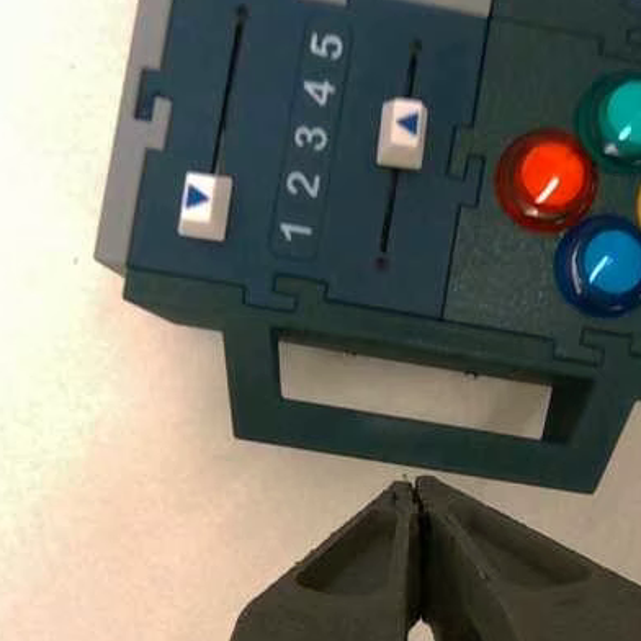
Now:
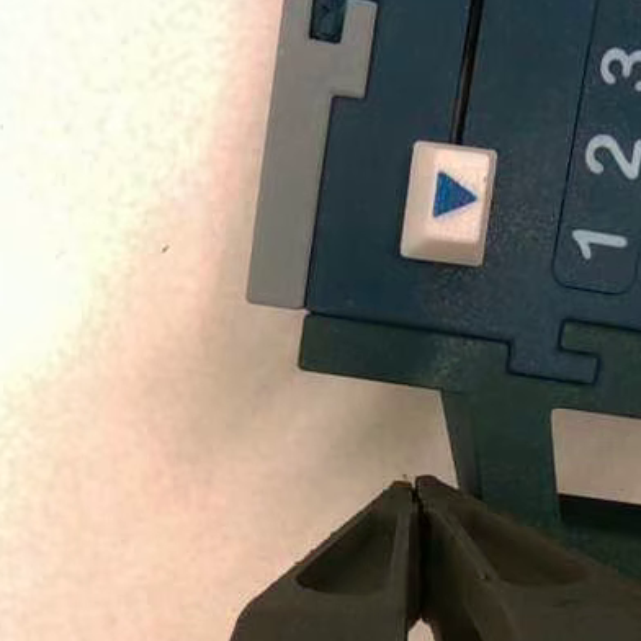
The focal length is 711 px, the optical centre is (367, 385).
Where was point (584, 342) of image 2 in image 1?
[288, 287]
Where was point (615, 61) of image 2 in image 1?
[303, 134]
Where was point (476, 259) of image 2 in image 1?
[219, 236]
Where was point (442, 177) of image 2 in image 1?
[190, 186]
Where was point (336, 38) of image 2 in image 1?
[148, 119]
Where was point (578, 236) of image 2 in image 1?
[283, 227]
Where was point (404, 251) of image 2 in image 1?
[180, 231]
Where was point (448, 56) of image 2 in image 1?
[210, 129]
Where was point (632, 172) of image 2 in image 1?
[313, 193]
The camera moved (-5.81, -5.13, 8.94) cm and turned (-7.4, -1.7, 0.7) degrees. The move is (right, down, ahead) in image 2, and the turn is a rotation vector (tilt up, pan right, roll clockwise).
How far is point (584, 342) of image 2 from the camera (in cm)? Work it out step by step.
Match in image 1: (288, 287)
Lens distortion: small
With the camera's turn undone = (288, 287) rotated by (7.4, 1.7, -0.7) degrees = (306, 192)
Shift in x = 306 - 584 = -278 px
Pixels from centre = 306 - 367 = -61 px
Depth = (focal length * move right - pixels from centre * move ahead) / shift = (711 * (-5.81) - (-61) * 8.94) / (-278) = (-4130.91 - (-545.34)) / (-278) = -3585.57 / (-278) = 12.9 cm
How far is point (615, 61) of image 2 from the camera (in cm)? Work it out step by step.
Match in image 1: (303, 134)
Lens distortion: small
With the camera's turn undone = (303, 134) rotated by (7.4, 1.7, -0.7) degrees = (317, 27)
Shift in x = 317 - 615 = -298 px
Pixels from centre = 317 - 367 = -50 px
Depth = (focal length * move right - pixels from centre * move ahead) / shift = (711 * (-5.81) - (-50) * 8.94) / (-298) = (-4130.91 - (-447)) / (-298) = -3683.91 / (-298) = 12.4 cm
